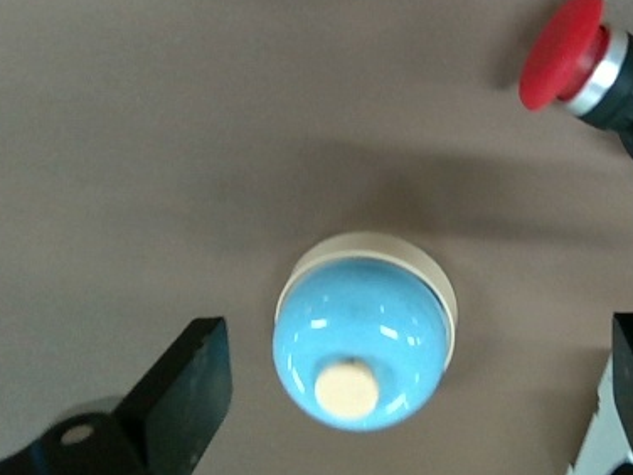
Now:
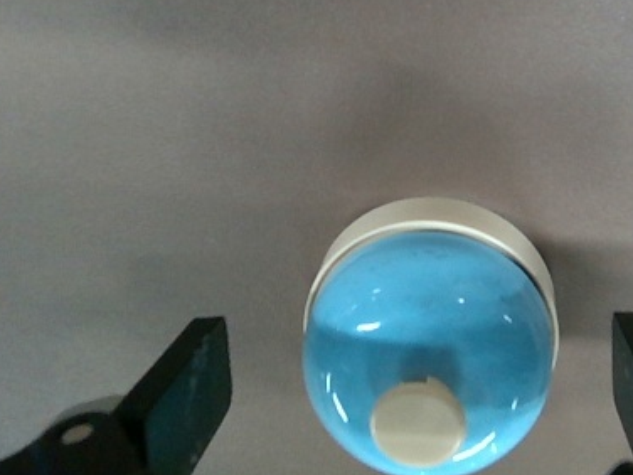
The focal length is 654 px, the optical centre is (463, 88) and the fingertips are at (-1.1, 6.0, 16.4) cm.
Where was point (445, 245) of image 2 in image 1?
[375, 270]
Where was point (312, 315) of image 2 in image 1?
[281, 312]
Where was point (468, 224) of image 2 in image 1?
[395, 255]
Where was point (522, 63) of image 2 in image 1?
[433, 142]
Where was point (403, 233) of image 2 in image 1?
[348, 259]
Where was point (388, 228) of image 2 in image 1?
[338, 254]
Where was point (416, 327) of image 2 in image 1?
[351, 326]
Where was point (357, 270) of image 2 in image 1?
[313, 284]
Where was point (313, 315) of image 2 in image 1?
[282, 313]
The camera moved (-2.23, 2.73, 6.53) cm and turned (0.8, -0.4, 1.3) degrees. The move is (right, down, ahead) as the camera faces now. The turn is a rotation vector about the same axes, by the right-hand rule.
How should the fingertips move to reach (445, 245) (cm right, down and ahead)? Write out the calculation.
Match in image 1: (375, 270)
Lens distortion: small
Corrected for the turn = (375, 270) rotated by (-0.8, 0.4, -1.3) degrees = (384, 282)
Shift in x = 384 - 445 = -61 px
Pixels from centre = 384 - 463 = -79 px
Depth = (focal length * move right - pixels from centre * move ahead) / shift = (654 * (-2.23) - (-79) * 6.53) / (-61) = (-1458.42 - (-515.87)) / (-61) = -942.55 / (-61) = 15.5 cm
Right of the camera = (x - centre x) * depth / focal length = (445 - 463) * 15.5 / 654 = -0.4 cm
Down from the camera = (y - centre y) * depth / focal length = (245 - 88) * 15.5 / 654 = 3.7 cm
Offset = (right, down, depth) - fingertips = (-0.4, 3.7, 15.5) - (-1.1, 6.0, 16.4) = (0.7, -2.3, -0.9) cm
Would the fingertips close on that exact spot? no
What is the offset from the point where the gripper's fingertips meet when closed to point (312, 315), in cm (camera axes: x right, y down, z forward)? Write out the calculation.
Match in image 1: (281, 312)
Lens distortion: small
Corrected for the turn = (281, 312) rotated by (-0.8, 0.4, -1.3) degrees = (290, 326)
Shift in x = 290 - 312 = -22 px
Pixels from centre = 290 - 463 = -173 px
Depth = (focal length * move right - pixels from centre * move ahead) / shift = (654 * (-2.23) - (-173) * 6.53) / (-22) = (-1458.42 - (-1129.69)) / (-22) = -328.73 / (-22) = 14.9 cm
Right of the camera = (x - centre x) * depth / focal length = (312 - 463) * 14.9 / 654 = -3.4 cm
Down from the camera = (y - centre y) * depth / focal length = (315 - 88) * 14.9 / 654 = 5.2 cm
Offset = (right, down, depth) - fingertips = (-3.4, 5.2, 14.9) - (-1.1, 6.0, 16.4) = (-2.3, -0.8, -1.5) cm
Would the fingertips close on that exact spot? maybe
